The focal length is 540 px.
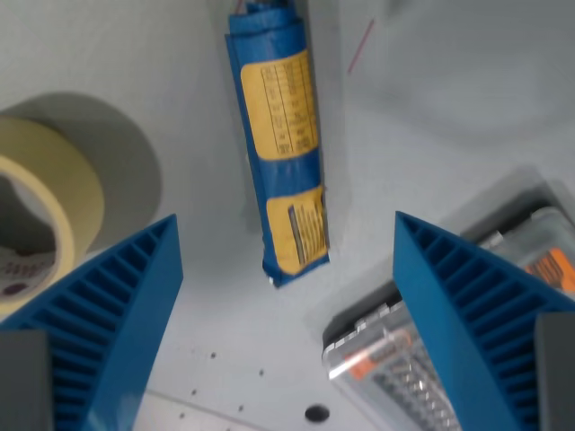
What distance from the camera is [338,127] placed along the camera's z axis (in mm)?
303

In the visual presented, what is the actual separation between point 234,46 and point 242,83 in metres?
0.018

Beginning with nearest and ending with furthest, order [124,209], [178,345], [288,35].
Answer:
1. [288,35]
2. [124,209]
3. [178,345]

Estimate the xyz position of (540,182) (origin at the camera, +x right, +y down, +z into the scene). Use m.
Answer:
(0.144, -0.022, 0.316)

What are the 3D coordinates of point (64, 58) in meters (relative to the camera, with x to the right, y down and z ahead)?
(-0.119, -0.085, 0.288)

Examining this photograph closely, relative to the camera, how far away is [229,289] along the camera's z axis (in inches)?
13.80

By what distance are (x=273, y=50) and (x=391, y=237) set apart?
13.7 cm

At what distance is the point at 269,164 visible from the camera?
0.283m

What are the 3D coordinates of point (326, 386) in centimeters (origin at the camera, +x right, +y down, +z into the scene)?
(2.6, 11.7, 38.5)

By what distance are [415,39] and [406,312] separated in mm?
161

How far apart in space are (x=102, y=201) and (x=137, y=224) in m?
0.024

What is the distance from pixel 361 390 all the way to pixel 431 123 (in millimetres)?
178

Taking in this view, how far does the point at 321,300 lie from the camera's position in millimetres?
354

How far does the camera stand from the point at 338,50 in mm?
285

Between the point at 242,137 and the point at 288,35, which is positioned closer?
the point at 288,35

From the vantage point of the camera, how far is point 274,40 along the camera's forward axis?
0.836 feet

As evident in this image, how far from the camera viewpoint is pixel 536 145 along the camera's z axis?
1.004 ft

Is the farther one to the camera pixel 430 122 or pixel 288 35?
pixel 430 122

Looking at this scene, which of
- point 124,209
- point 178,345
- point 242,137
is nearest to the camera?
point 242,137

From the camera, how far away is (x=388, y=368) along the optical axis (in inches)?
13.92

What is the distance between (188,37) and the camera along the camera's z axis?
283 millimetres

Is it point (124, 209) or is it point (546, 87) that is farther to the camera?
point (124, 209)

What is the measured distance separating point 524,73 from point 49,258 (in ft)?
0.948
